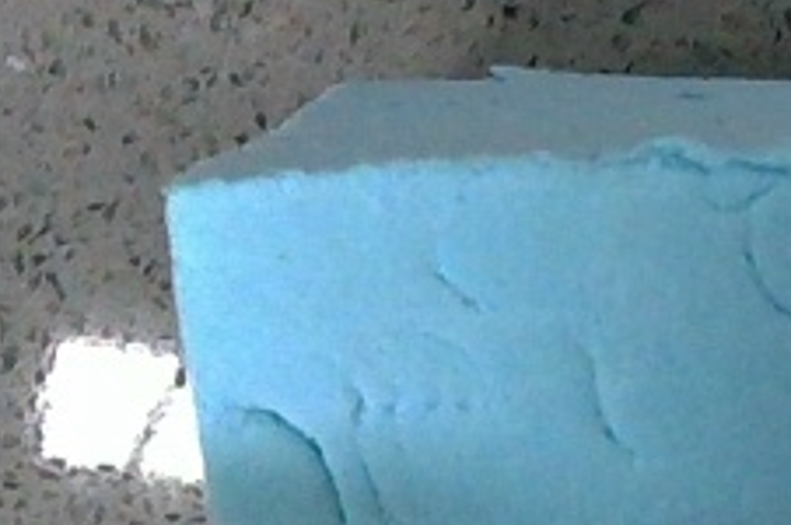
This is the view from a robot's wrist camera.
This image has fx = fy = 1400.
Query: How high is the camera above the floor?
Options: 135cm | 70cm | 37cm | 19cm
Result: 19cm
